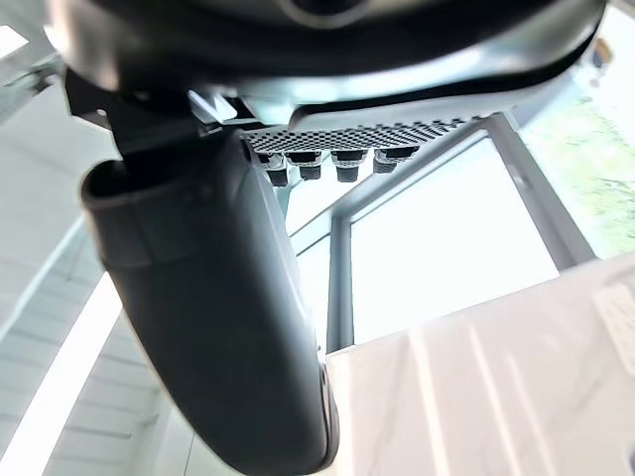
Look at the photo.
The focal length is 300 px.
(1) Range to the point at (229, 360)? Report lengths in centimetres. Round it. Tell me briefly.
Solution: Depth: 6 centimetres.
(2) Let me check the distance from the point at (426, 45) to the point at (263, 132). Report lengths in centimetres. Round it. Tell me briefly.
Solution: 4 centimetres or so.
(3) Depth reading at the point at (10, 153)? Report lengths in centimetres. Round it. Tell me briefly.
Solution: Depth: 132 centimetres.
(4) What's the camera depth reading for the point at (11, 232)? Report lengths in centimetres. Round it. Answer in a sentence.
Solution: Its depth is about 131 centimetres.
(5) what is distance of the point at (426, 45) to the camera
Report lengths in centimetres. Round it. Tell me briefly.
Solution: Maybe 5 centimetres.
